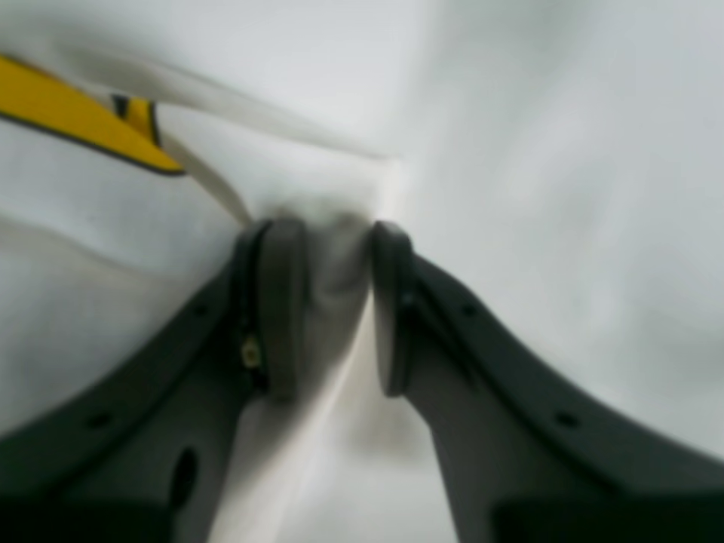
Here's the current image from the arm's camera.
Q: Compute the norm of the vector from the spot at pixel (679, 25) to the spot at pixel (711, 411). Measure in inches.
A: Best guess: 5.1 inches.
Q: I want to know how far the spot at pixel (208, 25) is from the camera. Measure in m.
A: About 0.126 meters.
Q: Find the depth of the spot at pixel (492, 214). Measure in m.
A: Somewhere near 0.142 meters.
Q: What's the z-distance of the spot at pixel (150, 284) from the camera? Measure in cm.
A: Its depth is about 11.0 centimeters.
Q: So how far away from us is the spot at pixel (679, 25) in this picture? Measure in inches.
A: I'd say 5.7 inches.
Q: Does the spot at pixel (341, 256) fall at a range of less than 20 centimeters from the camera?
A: yes
